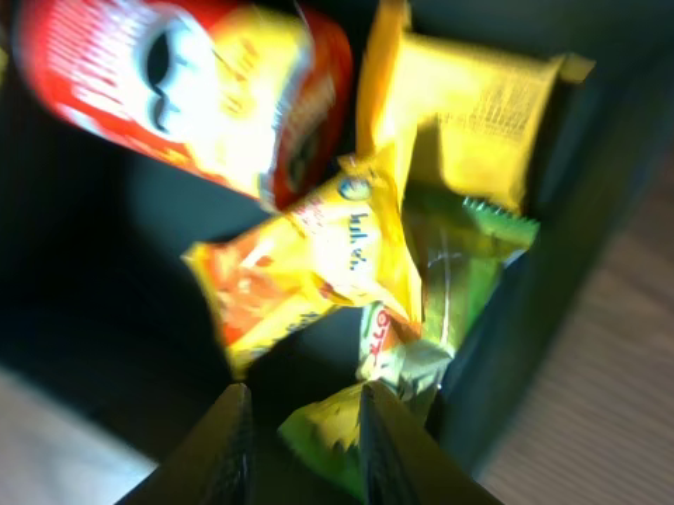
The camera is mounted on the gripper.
1. Depth reading at point 263,399?
Options: 34.4 cm | 13.1 cm | 21.2 cm
21.2 cm
2. i need the depth for point 469,122
Options: 9.4 cm | 16.4 cm
16.4 cm
3. Point 419,100 is how far from the camera?
Options: 38.1 cm | 57.3 cm | 16.8 cm | 25.3 cm
16.8 cm
4. camera to point 528,361 distance pls
Options: 2.9 cm | 6.1 cm | 1.4 cm | 12.8 cm
12.8 cm
5. Which has the larger distance to the camera, point 538,450 or point 577,169?
Options: point 577,169 | point 538,450
point 538,450
6. what is distance of point 38,211 to the camera
Options: 4.1 cm | 11.3 cm | 18.7 cm | 6.8 cm
18.7 cm
7. Checking: how far is point 577,169 from point 528,361?
Options: 7.9 cm | 4.2 cm | 1.2 cm | 2.2 cm
7.9 cm
